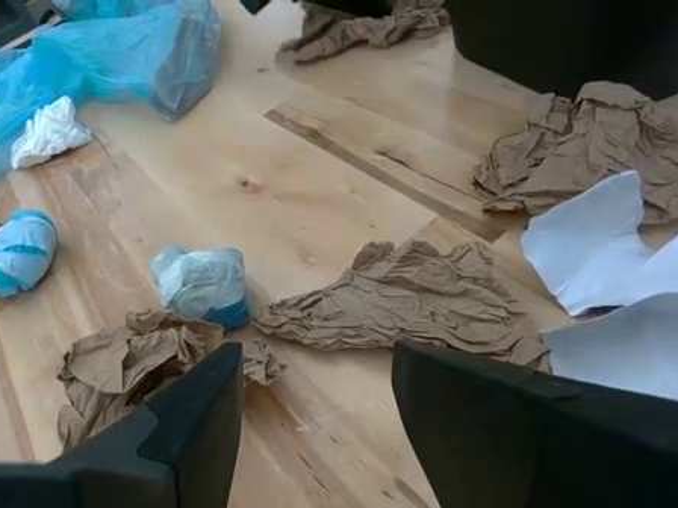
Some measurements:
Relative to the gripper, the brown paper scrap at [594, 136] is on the right.
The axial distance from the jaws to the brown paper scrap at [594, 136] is 13.0 centimeters.
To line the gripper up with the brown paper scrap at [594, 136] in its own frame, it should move 13.3 centimeters right and 3.7 centimeters up.
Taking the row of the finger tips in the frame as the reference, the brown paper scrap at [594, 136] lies above it.
